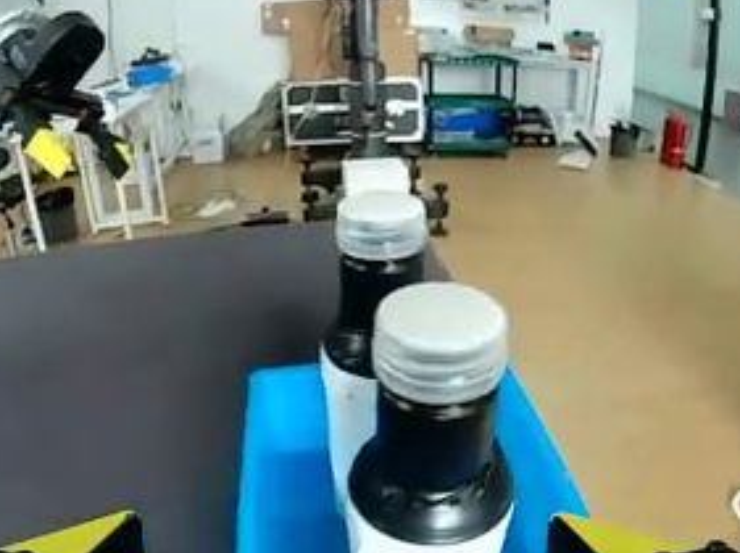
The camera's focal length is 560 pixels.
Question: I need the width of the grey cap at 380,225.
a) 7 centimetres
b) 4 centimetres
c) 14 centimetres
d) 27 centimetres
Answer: b) 4 centimetres

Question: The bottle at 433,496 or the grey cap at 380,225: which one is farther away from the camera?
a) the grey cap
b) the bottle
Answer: a) the grey cap

